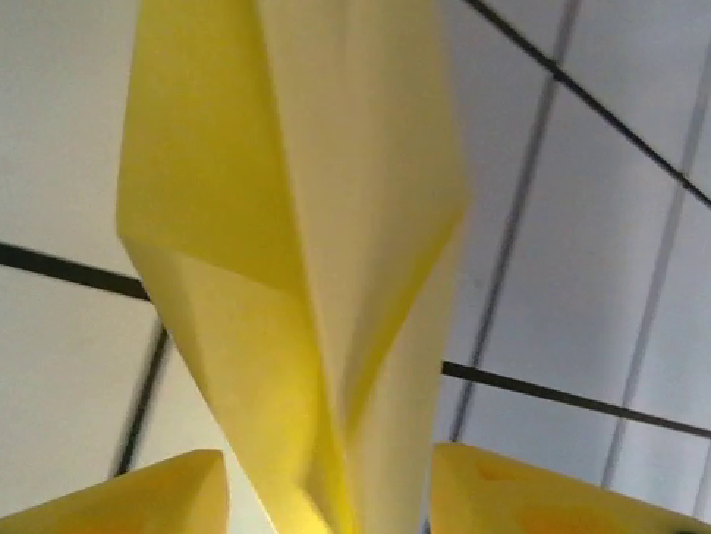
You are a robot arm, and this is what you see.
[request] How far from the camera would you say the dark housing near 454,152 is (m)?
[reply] No dark housing in this image.
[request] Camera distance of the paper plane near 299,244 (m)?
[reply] 0.127 metres.
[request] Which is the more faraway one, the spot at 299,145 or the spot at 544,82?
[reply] The spot at 544,82.
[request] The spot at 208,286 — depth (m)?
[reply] 0.115 metres.
